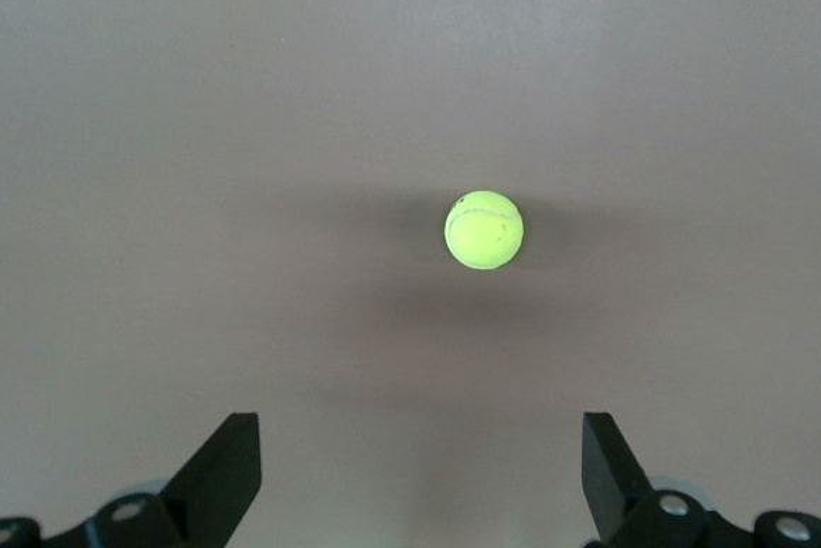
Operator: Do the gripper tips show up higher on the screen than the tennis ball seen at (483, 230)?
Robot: No.
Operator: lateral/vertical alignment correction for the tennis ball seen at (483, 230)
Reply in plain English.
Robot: 0.031 meters to the right and 0.024 meters up to line up with the tennis ball seen at (483, 230).
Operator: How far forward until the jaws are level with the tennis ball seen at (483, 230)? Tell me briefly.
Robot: Roughly 0.292 meters ahead of the tips.
